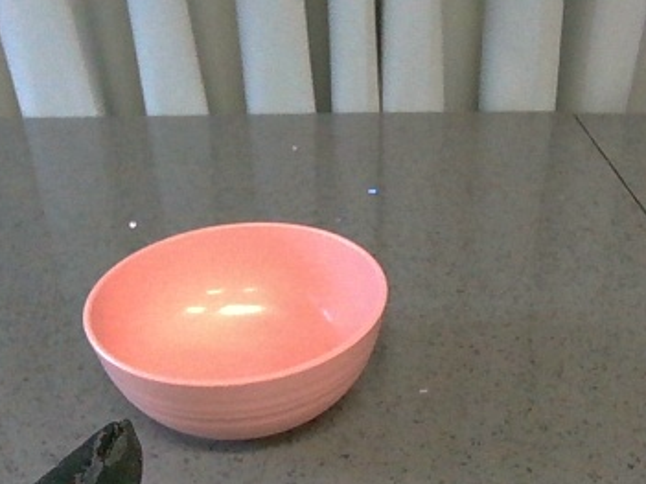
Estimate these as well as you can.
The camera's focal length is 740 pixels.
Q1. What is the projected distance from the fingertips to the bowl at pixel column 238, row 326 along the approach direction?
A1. About 245 mm.

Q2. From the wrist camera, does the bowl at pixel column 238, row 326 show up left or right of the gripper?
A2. Pretty sure it's left.

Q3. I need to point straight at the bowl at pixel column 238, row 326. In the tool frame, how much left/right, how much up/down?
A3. You'd move 70 mm to the left and 149 mm down.

